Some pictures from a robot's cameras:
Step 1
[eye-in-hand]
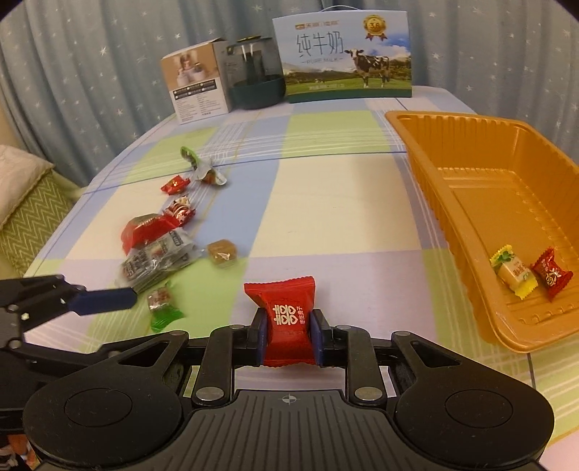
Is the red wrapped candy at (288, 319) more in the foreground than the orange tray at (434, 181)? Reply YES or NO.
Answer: YES
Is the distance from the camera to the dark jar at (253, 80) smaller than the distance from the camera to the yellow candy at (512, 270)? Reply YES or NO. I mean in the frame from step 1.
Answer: NO
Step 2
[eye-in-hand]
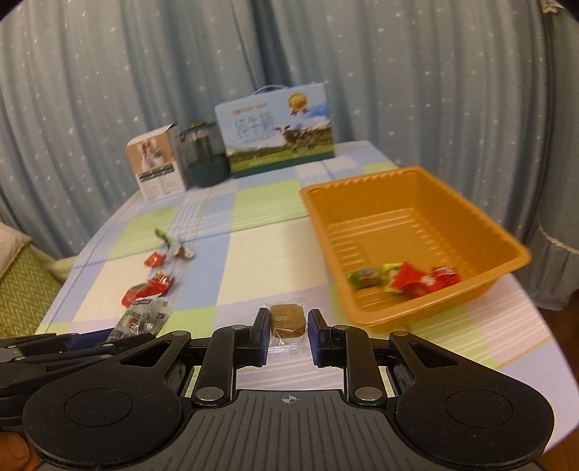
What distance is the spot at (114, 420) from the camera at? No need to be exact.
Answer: around 0.04 meters
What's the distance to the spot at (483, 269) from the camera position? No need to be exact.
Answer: around 0.27 meters
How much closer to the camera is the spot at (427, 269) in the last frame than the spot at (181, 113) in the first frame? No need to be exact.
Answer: 0.24 meters
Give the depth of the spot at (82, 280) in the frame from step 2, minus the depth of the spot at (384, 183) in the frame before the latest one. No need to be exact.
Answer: 0.18 meters
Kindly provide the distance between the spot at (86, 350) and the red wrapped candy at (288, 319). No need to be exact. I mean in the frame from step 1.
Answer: around 0.20 meters
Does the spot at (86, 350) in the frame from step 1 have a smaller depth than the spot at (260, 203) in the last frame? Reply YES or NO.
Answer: YES
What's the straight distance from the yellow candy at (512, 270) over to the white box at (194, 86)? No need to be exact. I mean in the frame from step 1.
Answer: around 0.66 meters
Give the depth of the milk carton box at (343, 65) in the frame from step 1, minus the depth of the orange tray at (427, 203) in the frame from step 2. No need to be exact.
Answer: 0.07 meters
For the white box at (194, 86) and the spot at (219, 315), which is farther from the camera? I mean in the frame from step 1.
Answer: the white box at (194, 86)
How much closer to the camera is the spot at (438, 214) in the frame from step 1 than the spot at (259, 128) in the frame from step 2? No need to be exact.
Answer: 0.42 meters
